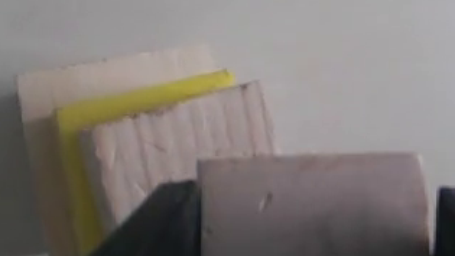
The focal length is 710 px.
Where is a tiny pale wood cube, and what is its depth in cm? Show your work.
Location: (140, 152)
Endpoints: (90, 183), (270, 123)
Apparent size = √((270 − 90)² + (183 − 123)²) = 190 px
True size ≈ 5.2 cm
Distance from the camera = focal length × true size ÷ apparent size = 710 × 5.2 ÷ 190 = 19.4 cm
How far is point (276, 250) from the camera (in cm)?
9.2
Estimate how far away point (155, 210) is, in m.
0.103
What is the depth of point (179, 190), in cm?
11.1
